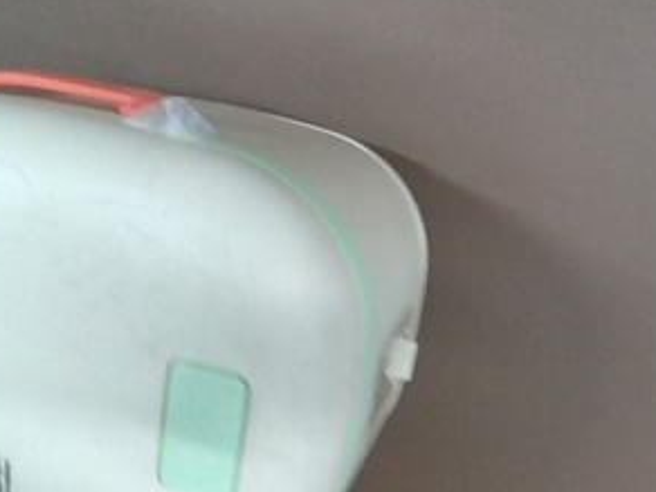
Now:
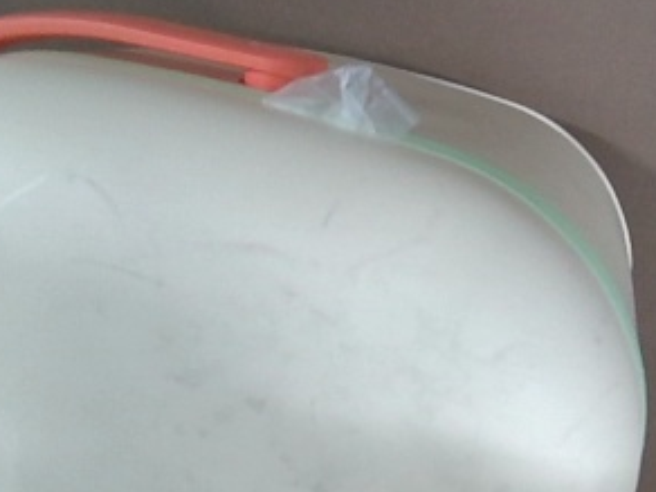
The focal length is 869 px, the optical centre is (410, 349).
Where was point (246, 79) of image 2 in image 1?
[119, 109]
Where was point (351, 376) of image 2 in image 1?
[167, 275]
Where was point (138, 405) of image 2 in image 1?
[43, 302]
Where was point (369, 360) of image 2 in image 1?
[177, 265]
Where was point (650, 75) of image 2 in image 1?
[441, 112]
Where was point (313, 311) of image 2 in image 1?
[143, 236]
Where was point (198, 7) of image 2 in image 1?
[116, 71]
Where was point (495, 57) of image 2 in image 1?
[331, 102]
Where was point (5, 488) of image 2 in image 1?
out of view
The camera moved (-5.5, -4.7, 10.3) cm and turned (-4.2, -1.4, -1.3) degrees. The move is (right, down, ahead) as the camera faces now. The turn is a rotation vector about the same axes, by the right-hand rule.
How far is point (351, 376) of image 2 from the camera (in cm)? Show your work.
Match in image 1: (167, 275)
Lens distortion: small
Without the rotation = (167, 275) rotated by (4.2, 1.4, 1.3) degrees = (190, 206)
Parallax in y = 206 - 376 = -170 px
Pixels from centre = 206 - 349 = -143 px
Depth = (focal length · move down - pixels from centre · move ahead) / parallax = (869 · (-4.7) - (-143) · 10.3) / (-170) = (-4084.3 - (-1472.9)) / (-170) = -2611.4 / (-170) = 15.4 cm
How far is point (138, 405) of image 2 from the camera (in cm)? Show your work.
Match in image 1: (43, 302)
Lens distortion: small
Without the rotation = (43, 302) rotated by (4.2, 1.4, 1.3) degrees = (67, 230)
Parallax in y = 230 - 405 = -175 px
Pixels from centre = 230 - 349 = -119 px
Depth = (focal length · move down - pixels from centre · move ahead) / parallax = (869 · (-4.7) - (-119) · 10.3) / (-175) = (-4084.3 - (-1225.7)) / (-175) = -2858.6 / (-175) = 16.3 cm
